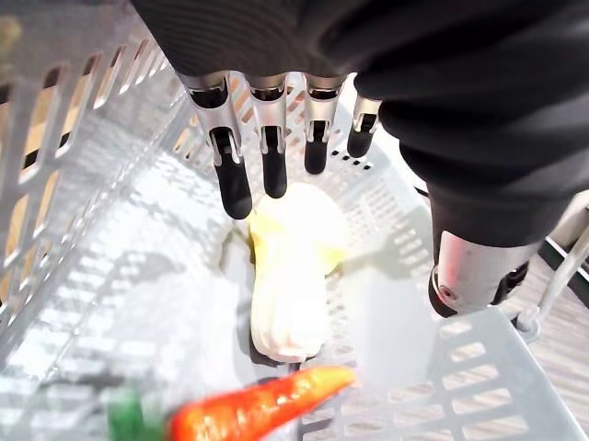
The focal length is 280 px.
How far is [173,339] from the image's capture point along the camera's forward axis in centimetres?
21.8

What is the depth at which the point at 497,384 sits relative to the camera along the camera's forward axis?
0.159m

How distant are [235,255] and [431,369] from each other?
0.207m

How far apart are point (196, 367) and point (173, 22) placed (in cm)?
22.4

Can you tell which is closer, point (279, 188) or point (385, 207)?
point (279, 188)

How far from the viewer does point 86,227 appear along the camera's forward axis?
0.203 meters

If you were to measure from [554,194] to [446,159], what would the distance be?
0.092 feet

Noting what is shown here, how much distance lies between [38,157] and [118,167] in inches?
3.93

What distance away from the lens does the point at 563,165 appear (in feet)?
0.208

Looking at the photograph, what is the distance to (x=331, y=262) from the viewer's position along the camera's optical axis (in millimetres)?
302

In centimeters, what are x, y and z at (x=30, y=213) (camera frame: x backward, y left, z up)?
(-12.0, 11.8, 0.6)

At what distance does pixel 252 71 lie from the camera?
8.2cm

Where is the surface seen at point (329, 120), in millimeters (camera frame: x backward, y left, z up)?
(-146, -14, 56)

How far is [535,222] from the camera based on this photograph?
0.075 meters

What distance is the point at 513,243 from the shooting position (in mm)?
82

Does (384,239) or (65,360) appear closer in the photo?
(65,360)

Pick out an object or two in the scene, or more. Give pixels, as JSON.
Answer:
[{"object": "cabbage", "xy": [290, 277]}]

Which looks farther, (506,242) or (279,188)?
(279,188)
